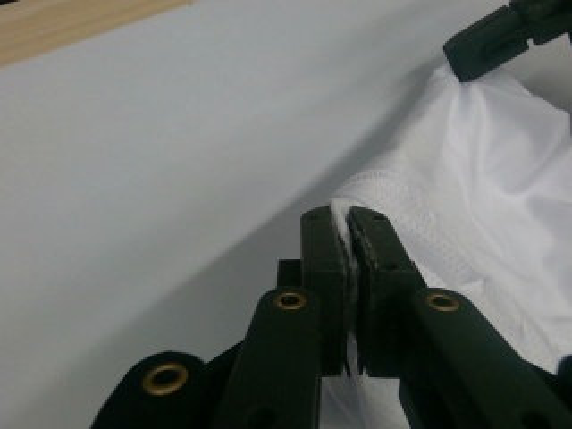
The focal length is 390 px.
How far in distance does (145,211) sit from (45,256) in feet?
0.153

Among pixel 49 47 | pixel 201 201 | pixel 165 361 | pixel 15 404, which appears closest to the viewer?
pixel 165 361

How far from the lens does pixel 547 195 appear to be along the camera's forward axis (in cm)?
20.8

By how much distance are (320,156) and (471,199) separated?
0.280 feet

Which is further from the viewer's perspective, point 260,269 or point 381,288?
point 260,269

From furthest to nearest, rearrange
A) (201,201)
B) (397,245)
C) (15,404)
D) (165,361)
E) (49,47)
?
(49,47) > (201,201) > (15,404) > (397,245) > (165,361)

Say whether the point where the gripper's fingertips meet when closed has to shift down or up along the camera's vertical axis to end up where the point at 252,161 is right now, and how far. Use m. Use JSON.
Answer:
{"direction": "up", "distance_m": 0.037}

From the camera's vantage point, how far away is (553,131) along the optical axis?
21.4 centimetres

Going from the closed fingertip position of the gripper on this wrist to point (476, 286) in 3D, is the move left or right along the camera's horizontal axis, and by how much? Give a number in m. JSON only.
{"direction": "right", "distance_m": 0.068}

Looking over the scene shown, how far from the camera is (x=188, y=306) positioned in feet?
0.567

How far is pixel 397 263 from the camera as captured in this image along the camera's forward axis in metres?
0.081

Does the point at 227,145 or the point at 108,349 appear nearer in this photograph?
the point at 108,349

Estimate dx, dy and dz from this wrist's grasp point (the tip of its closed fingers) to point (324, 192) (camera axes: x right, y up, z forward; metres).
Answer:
(0.005, 0.020, 0.099)

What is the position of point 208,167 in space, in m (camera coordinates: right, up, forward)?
(-0.042, 0.026, 0.213)

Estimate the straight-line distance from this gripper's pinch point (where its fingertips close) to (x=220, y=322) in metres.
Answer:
0.082

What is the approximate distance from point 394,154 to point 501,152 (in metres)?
0.075

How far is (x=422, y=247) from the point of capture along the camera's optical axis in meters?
0.163

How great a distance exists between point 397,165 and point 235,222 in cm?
8.4

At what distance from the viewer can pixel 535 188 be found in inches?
8.23

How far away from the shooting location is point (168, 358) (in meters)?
0.062

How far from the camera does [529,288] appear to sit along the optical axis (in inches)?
7.21

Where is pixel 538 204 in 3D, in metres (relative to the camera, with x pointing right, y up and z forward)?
(0.140, 0.005, 0.206)

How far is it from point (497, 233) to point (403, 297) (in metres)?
0.149

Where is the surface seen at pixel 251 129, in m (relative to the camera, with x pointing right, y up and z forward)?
(-0.020, 0.050, 0.230)

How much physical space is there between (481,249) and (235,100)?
0.541 feet

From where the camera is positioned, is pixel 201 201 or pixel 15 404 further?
pixel 201 201

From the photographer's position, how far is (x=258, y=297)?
6.99 inches
